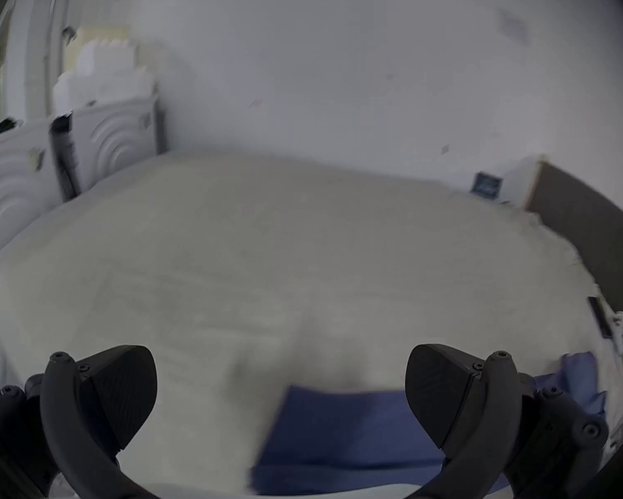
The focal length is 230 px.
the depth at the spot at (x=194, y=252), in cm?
42 cm

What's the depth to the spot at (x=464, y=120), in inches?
34 in

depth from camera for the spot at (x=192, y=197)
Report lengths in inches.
24 in

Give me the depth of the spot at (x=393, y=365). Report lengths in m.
0.29 m

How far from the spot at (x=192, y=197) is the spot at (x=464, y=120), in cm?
122 cm

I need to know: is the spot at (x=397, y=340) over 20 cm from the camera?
yes

